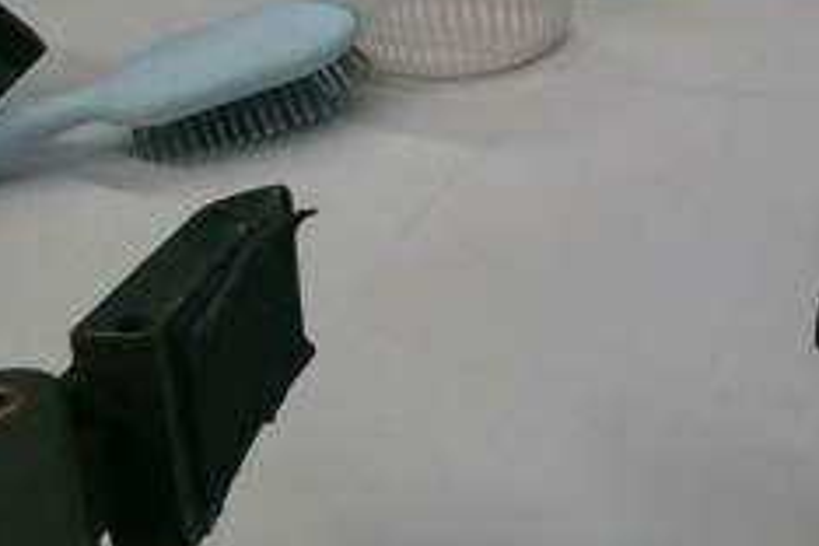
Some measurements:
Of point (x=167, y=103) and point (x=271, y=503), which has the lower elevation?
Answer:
point (x=271, y=503)
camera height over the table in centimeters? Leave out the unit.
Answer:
14.9
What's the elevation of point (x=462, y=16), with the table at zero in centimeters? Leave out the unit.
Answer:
3.3
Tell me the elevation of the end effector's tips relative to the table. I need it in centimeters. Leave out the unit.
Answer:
8.0
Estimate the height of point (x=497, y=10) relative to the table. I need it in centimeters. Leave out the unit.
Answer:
3.2
